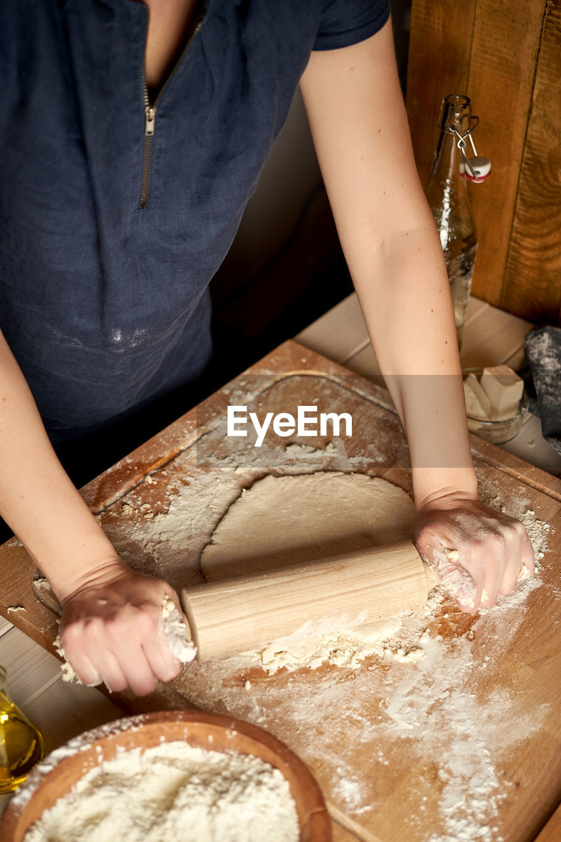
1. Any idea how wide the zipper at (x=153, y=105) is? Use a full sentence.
A gripper closing on the zipper at (x=153, y=105) needs an opening of about 1.0 cm.
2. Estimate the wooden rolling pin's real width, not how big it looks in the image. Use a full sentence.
To fit around the wooden rolling pin, the fingers should spread 5.3 cm.
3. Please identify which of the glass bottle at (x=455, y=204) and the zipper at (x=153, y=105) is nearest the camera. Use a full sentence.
When the glass bottle at (x=455, y=204) and the zipper at (x=153, y=105) are compared by distance to the camera, the closer is the zipper.
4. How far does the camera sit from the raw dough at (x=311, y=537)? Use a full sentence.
Seen from the camera, the raw dough at (x=311, y=537) lies at a depth of 109.3 cm.
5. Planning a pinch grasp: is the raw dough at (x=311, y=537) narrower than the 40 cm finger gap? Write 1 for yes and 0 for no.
1
